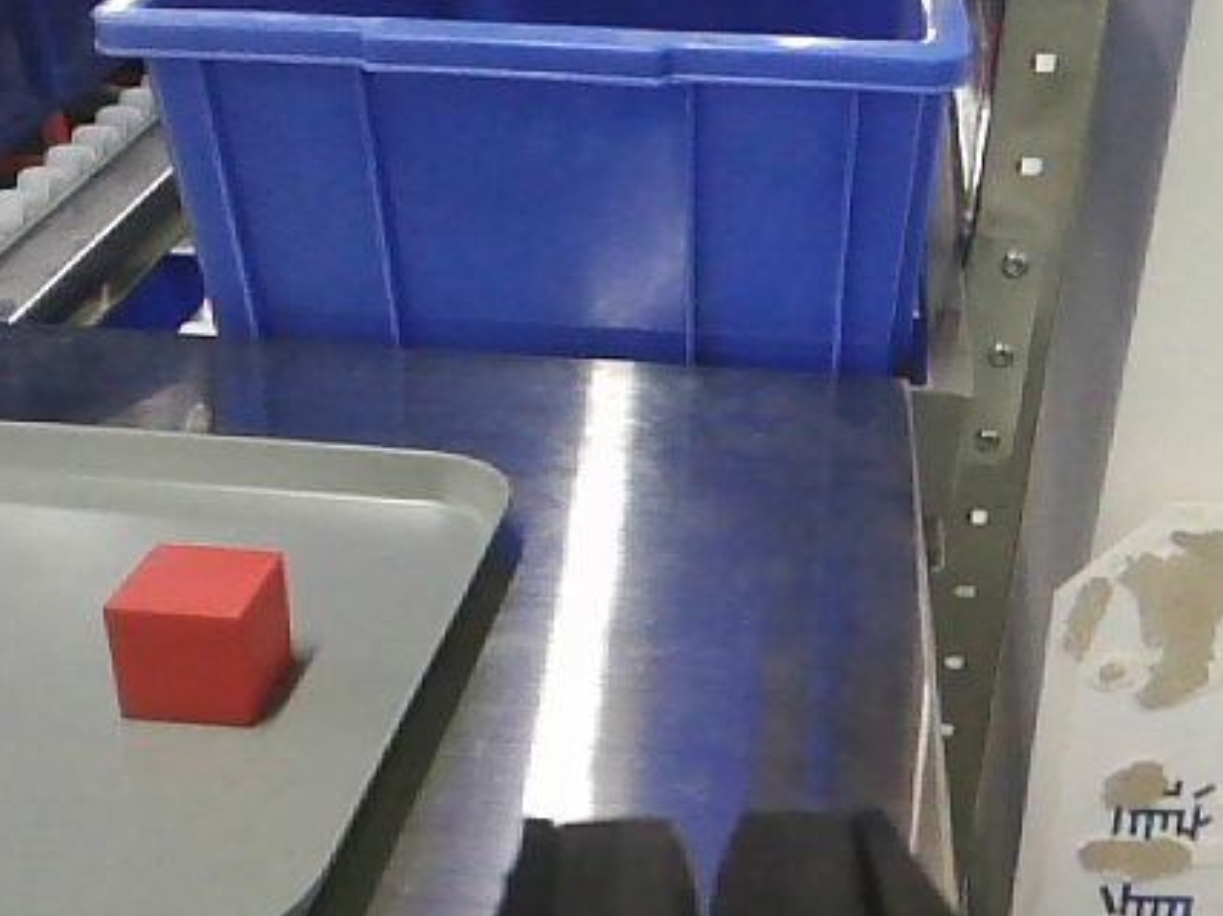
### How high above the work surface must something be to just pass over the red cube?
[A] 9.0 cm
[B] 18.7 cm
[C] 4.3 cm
C

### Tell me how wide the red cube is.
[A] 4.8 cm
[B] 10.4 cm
A

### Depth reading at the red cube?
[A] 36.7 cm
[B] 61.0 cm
A

